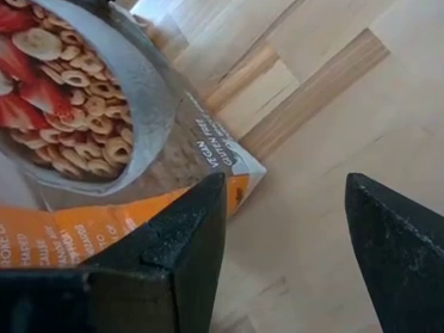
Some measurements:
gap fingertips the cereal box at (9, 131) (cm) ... 11.5
